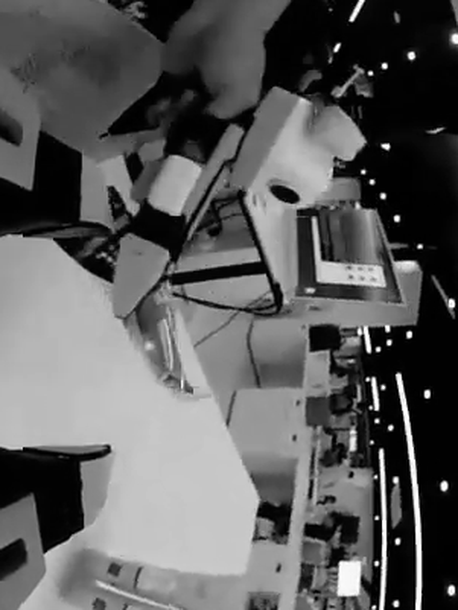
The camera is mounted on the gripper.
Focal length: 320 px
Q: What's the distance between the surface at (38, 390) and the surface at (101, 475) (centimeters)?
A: 23.7 cm
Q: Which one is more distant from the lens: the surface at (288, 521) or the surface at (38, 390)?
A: the surface at (288, 521)
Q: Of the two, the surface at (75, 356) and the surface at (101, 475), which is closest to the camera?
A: the surface at (101, 475)
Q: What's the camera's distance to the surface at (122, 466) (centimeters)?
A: 37.4 cm
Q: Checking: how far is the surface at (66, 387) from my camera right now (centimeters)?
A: 30.9 cm
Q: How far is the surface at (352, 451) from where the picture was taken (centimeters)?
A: 528.2 cm
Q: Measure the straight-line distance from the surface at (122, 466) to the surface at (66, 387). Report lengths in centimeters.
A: 14.6 cm
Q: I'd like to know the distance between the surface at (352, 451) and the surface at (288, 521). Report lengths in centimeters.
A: 259.0 cm
